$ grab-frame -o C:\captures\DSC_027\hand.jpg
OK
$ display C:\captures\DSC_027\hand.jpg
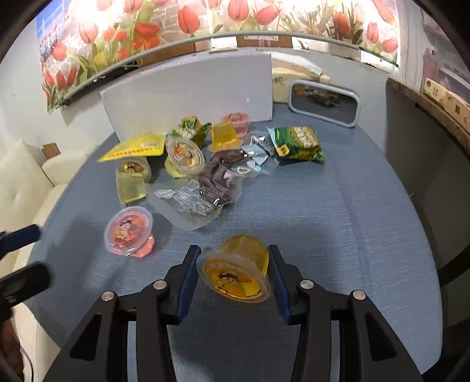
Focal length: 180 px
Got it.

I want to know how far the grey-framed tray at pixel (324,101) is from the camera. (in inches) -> 10.7 inches
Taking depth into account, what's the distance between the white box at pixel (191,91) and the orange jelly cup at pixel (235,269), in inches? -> 10.2 inches
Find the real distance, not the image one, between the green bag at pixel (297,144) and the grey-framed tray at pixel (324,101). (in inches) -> 6.4 inches
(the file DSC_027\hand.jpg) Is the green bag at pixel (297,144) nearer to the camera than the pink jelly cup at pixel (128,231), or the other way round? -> the pink jelly cup
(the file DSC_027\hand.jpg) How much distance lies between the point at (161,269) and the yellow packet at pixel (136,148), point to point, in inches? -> 5.9 inches
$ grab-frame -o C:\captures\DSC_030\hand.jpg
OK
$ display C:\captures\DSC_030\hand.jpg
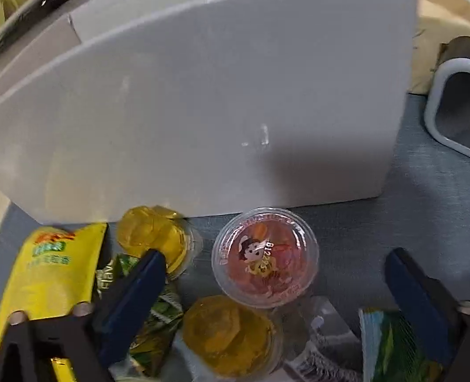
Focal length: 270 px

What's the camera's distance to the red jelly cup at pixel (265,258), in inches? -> 4.4 inches
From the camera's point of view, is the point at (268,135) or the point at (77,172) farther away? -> the point at (77,172)
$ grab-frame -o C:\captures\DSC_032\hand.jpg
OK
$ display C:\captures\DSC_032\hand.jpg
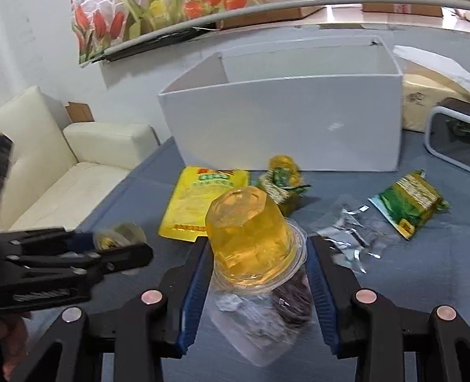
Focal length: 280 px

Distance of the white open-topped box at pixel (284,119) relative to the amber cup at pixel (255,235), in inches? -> 8.4 inches
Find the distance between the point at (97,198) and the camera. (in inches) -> 35.6 inches
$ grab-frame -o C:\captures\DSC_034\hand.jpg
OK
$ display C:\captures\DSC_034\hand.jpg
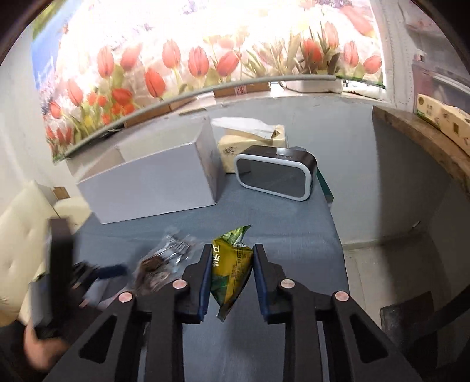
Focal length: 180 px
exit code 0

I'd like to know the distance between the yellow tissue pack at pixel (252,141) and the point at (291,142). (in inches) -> 9.2 inches
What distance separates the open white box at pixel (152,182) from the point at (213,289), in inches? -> 9.3 inches
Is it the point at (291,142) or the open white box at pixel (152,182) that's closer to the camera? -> the open white box at pixel (152,182)
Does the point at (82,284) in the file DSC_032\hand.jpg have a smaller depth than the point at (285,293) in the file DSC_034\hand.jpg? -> no
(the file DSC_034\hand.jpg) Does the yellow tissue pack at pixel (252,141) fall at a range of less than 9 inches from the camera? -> no
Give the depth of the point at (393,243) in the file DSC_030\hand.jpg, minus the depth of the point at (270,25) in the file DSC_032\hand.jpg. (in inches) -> -16.9 inches
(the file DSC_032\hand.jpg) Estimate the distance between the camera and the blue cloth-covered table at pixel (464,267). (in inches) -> 6.8 inches
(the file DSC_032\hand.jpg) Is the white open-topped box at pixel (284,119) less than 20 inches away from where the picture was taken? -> yes
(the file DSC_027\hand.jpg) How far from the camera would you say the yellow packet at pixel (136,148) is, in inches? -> 7.8 inches
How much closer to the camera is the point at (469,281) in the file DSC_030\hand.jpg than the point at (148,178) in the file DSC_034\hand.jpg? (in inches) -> 7.0 inches
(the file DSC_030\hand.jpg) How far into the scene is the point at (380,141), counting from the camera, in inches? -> 4.0 inches
